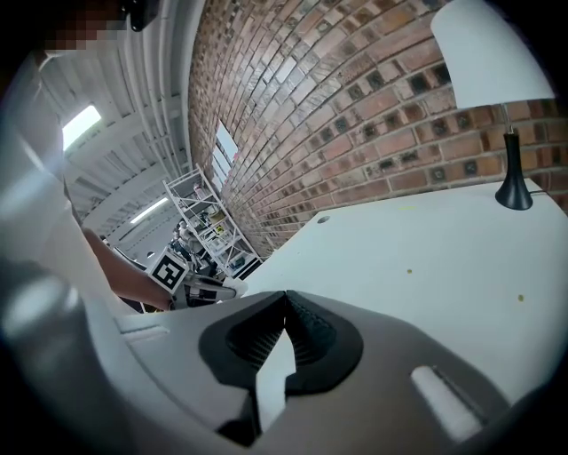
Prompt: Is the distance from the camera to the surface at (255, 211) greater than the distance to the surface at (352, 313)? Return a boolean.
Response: True

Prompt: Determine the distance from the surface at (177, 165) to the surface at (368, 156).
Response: 3.634 m.

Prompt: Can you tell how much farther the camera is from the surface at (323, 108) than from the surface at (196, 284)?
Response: 0.116 m.

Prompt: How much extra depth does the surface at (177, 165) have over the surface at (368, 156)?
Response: 2.054 m.

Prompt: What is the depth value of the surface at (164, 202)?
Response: 3.101 m.

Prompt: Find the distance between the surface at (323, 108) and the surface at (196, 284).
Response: 0.626 m.

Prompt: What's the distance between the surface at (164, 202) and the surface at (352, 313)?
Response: 4.760 m.

